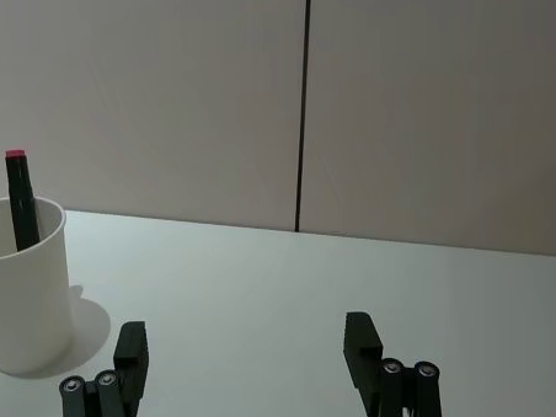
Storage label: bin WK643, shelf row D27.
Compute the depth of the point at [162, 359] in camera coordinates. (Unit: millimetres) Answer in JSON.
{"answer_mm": 386}
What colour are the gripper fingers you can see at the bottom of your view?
Black
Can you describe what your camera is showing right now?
A pale cup holding a dark marker with a red end stands at the left of a light tabletop, with a plain panelled wall behind and two dark gripper fingers at the bottom edge.
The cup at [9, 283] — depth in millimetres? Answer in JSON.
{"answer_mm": 304}
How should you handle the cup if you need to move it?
Grip gently and keep it upright
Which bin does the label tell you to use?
The label says to use bin WK643.
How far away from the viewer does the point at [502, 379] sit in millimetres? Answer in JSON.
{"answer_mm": 397}
